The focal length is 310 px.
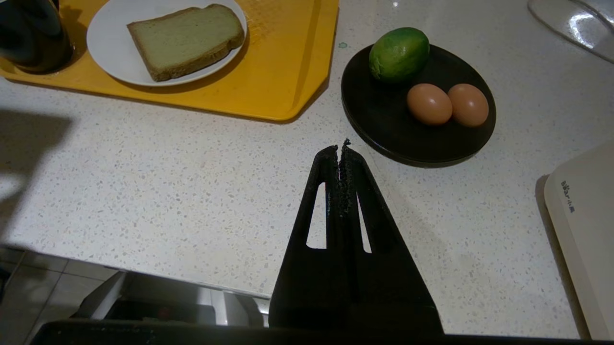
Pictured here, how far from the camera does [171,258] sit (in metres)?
0.302

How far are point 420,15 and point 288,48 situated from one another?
0.232 meters

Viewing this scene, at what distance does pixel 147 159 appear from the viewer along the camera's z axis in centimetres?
34.7

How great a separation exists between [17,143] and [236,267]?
0.941 feet

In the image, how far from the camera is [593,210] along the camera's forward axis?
11.27 inches

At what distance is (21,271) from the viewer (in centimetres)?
107.5

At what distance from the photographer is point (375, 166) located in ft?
1.203

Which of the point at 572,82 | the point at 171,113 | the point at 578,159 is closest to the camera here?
the point at 578,159

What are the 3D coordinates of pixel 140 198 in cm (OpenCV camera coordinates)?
(-17.8, 2.5, 32.7)

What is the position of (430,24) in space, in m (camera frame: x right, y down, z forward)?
(0.196, -0.239, 0.489)

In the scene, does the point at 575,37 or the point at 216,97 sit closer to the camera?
the point at 216,97

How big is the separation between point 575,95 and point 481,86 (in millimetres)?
162

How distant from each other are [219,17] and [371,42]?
0.219m

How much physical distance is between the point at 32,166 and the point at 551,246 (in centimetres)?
57.6

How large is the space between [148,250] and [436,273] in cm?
29.0

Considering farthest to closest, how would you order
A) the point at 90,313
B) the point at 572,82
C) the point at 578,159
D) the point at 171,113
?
the point at 90,313 > the point at 572,82 > the point at 171,113 > the point at 578,159

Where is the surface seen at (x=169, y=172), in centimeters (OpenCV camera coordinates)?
(-15.4, -0.2, 34.2)

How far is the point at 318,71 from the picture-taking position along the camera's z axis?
387 millimetres

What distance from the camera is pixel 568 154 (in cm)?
39.7

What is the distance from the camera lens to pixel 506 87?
0.441 meters

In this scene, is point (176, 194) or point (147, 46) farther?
point (147, 46)

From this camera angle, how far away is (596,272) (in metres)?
0.282

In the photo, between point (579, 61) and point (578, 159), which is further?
point (579, 61)
